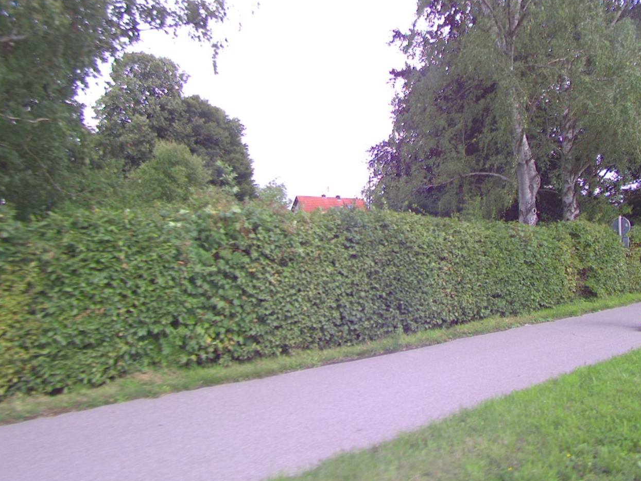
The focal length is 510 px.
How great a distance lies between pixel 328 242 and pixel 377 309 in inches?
60.1

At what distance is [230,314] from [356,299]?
7.46 ft

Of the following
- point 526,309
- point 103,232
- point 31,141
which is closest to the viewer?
point 103,232

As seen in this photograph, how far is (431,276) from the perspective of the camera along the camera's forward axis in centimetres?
990

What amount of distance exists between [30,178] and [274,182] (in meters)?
4.36

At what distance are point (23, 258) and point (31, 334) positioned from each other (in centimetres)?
95

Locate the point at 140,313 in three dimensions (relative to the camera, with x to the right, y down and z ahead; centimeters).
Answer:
(-233, 91, 680)

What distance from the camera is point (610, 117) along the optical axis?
41.8 ft

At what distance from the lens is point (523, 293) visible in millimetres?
12077

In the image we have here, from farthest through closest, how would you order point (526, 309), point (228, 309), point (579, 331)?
point (526, 309) → point (579, 331) → point (228, 309)

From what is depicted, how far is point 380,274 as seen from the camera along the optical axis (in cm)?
911

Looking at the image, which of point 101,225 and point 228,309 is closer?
point 101,225

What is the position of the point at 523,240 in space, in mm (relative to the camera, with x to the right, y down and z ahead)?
(5069, -4, 12467)

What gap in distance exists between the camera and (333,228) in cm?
880

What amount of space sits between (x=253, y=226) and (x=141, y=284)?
1.91 m

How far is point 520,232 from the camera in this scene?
40.9 feet

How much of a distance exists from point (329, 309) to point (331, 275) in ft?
1.75

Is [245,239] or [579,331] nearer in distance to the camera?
[245,239]

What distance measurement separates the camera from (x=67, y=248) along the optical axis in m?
6.59

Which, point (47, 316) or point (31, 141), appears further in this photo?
point (31, 141)

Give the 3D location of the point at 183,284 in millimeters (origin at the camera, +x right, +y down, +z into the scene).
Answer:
(-1869, 580, 7123)

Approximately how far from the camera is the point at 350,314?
8.74 meters

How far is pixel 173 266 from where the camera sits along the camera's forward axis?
7.07m
